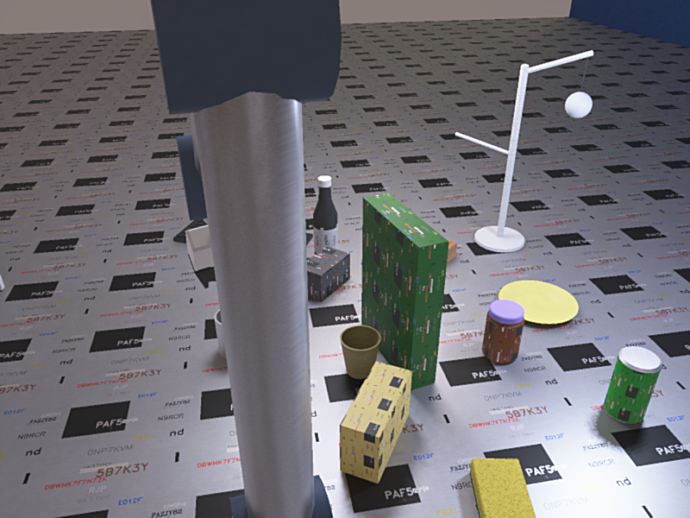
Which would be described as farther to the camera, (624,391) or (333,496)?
(624,391)

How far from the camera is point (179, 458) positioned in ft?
3.029

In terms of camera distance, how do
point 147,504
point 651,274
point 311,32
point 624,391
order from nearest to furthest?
point 311,32
point 147,504
point 624,391
point 651,274

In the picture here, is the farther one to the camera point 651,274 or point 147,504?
point 651,274

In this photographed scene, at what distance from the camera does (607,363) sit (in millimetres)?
1122

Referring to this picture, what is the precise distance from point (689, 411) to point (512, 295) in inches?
16.53

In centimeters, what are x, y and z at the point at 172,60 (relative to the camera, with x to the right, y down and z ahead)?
(-9.6, -11.1, 32.0)

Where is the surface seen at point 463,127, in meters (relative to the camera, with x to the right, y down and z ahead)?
(0.508, -0.564, 2.449)

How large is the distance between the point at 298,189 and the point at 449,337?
2.780 feet

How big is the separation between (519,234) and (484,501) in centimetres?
89.8

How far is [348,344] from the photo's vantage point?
1.103 m

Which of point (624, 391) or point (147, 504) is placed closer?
point (147, 504)

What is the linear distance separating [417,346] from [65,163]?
5.427ft

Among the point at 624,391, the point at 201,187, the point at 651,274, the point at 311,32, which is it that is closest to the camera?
the point at 311,32

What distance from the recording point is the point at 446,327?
1224 millimetres

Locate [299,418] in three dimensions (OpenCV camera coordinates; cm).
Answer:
(-4.2, 14.6, 52.5)

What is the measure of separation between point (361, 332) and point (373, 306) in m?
0.062

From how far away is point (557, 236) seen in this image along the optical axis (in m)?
1.579

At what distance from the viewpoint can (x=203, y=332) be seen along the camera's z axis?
1.211 m

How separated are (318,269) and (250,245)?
34.71 inches

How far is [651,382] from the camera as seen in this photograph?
936 mm

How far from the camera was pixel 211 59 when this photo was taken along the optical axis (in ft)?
1.071

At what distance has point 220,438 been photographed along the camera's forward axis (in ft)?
3.152
